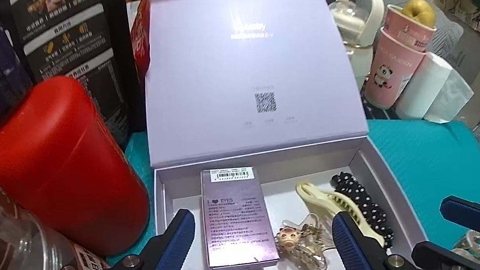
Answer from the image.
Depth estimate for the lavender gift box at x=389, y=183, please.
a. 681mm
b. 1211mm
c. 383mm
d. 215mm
d
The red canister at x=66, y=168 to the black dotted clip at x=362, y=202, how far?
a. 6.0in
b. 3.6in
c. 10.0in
c
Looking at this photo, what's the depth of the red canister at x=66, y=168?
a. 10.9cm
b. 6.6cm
a
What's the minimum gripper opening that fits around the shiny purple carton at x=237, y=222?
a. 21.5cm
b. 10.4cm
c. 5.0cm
c
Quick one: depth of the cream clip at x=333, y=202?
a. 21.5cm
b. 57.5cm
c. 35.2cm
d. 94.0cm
a
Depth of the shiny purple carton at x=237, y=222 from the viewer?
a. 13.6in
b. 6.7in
b
